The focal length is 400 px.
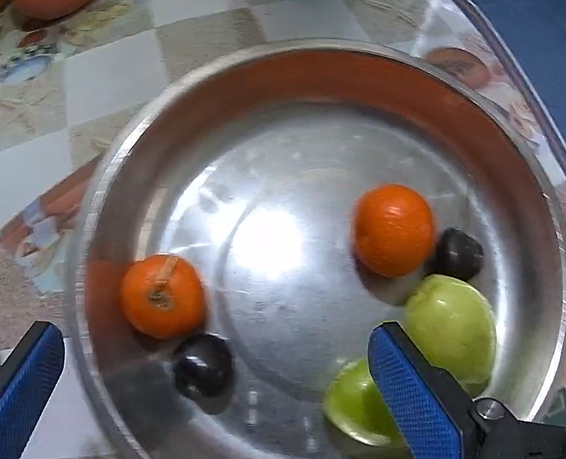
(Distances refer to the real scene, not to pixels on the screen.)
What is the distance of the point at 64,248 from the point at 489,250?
222 millimetres

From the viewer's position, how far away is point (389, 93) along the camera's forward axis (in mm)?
202

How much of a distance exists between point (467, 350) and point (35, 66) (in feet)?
0.998

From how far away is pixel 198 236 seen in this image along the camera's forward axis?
0.190m

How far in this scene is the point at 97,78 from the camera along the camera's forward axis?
22.0cm

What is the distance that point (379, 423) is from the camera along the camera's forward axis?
140 mm

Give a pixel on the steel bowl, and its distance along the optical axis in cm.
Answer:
(320, 61), 19.5 cm

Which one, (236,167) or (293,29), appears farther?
(293,29)

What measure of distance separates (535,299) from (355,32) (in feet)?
0.630

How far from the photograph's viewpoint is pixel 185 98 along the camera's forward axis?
182mm

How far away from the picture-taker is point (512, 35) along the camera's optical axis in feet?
0.815

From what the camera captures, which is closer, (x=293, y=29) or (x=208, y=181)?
(x=208, y=181)

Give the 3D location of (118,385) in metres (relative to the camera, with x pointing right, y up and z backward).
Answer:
(-0.065, -0.065, -0.145)

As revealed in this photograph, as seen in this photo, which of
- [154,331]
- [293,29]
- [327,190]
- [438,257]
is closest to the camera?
[154,331]

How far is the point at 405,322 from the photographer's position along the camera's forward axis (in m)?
0.163

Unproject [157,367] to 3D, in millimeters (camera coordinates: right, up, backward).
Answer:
(-54, -63, -167)

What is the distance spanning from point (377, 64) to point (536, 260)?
0.130 meters

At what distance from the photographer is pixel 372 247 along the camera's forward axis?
165mm
